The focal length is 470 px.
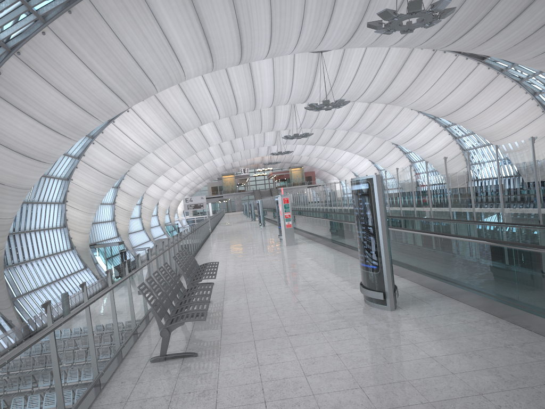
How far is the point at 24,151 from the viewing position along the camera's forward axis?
88.9ft

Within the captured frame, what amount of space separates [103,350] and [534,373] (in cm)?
431

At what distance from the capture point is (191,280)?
332 inches

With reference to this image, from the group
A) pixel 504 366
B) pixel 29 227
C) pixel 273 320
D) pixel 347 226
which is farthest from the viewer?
pixel 29 227

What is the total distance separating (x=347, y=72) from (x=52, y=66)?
91.7ft

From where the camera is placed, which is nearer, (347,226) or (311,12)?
(347,226)

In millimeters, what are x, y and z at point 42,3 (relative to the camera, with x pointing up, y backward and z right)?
(9011, -21225, -10328)

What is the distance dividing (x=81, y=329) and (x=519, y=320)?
15.2ft

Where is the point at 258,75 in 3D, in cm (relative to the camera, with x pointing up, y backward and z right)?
(1173, -4291, -128)

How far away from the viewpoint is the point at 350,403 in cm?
378

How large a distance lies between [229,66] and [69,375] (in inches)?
1233

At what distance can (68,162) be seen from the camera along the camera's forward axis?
133 feet

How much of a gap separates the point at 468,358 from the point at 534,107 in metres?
49.2

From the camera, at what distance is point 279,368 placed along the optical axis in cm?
473

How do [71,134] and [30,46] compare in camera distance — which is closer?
[30,46]

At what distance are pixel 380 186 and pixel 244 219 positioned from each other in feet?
158

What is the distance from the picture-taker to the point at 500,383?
12.6 ft

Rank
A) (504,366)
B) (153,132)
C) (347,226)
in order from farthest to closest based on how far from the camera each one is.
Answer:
(153,132) > (347,226) > (504,366)

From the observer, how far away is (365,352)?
16.1 ft

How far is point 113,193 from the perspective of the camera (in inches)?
2394

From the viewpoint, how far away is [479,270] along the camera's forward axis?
616 centimetres

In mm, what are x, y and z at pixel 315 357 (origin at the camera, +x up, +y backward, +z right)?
(-1603, -4946, 455)

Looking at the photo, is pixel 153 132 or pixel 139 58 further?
pixel 153 132
